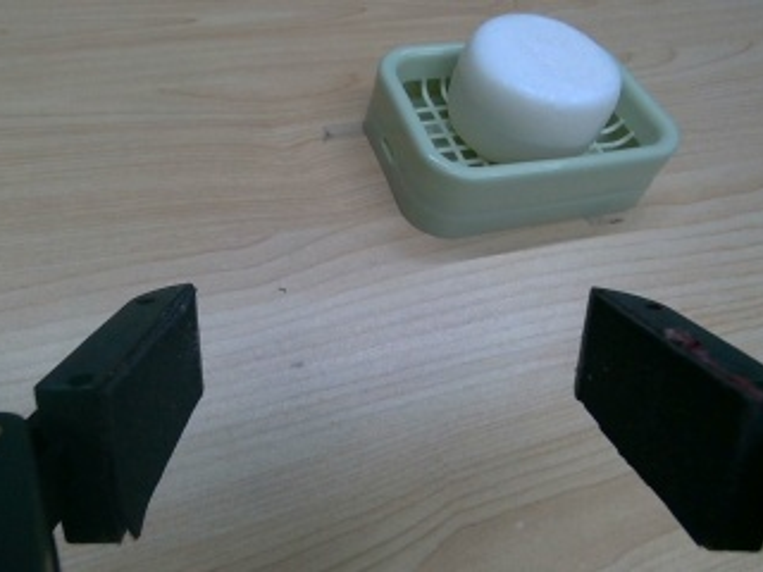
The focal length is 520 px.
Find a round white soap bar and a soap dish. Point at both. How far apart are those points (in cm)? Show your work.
Round white soap bar: pixel (532, 96), depth ≈ 19.5 cm
Soap dish: pixel (463, 196), depth ≈ 19.8 cm
Gap across the image ≈ 4.5 cm
Depth gap = 19.8 - 19.5 = 0.3 cm
Distance = √(gap across the image² + depth gap²) = √(4.5² + 0.3²) = 4.5 cm
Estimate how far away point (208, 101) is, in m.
0.244
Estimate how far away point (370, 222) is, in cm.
21.6
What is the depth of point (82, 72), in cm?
24.4
